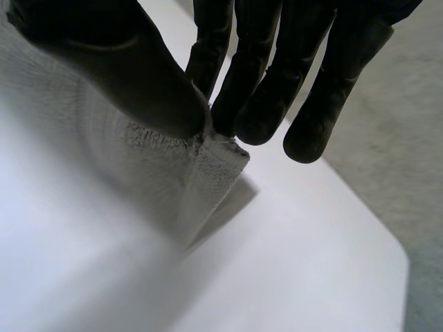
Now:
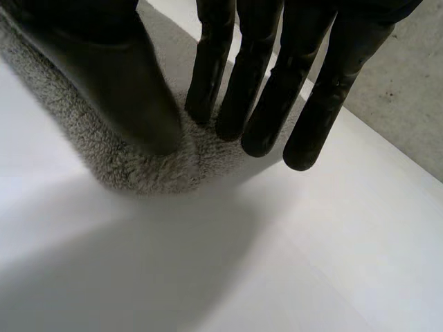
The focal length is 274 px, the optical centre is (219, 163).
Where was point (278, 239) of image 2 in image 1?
[101, 224]
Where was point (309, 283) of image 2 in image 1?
[112, 251]
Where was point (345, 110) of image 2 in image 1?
hidden
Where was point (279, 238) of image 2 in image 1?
[103, 224]
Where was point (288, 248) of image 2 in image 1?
[107, 230]
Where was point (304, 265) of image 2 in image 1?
[113, 241]
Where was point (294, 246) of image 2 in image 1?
[112, 229]
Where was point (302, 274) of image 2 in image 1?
[109, 246]
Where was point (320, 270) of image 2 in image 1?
[125, 244]
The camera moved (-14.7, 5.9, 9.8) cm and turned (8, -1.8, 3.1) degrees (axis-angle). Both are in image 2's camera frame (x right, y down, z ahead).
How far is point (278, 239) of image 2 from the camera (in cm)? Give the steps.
Match in image 1: (101, 224)
Lens distortion: small
Without the rotation = (101, 224) rotated by (-8, 1.8, -3.1) degrees = (111, 271)
Disparity in x = 111 − 278 = -167 px
Pixels from centre = 111 − 219 = -108 px
Depth = (focal length × move right − pixels from centre × move ahead) / disparity = (274 × (-14.7) − (-108) × 9.8) / (-167) = (-4027.8 − (-1058.4)) / (-167) = -2969.4 / (-167) = 17.8 cm
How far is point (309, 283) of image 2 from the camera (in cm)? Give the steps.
Match in image 1: (112, 251)
Lens distortion: small
Without the rotation = (112, 251) rotated by (-8, 1.8, -3.1) degrees = (122, 300)
Disparity in x = 122 − 309 = -187 px
Pixels from centre = 122 − 219 = -97 px
Depth = (focal length × move right − pixels from centre × move ahead) / disparity = (274 × (-14.7) − (-97) × 9.8) / (-187) = (-4027.8 − (-950.6)) / (-187) = -3077.2 / (-187) = 16.5 cm
